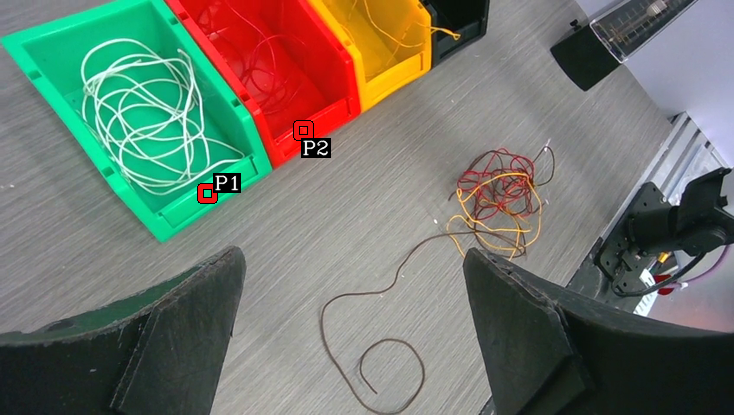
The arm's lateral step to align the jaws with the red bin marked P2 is 6.0 cm to the left.
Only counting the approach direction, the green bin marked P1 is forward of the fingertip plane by 14.4 cm.
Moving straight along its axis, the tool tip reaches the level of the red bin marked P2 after 22.0 cm.
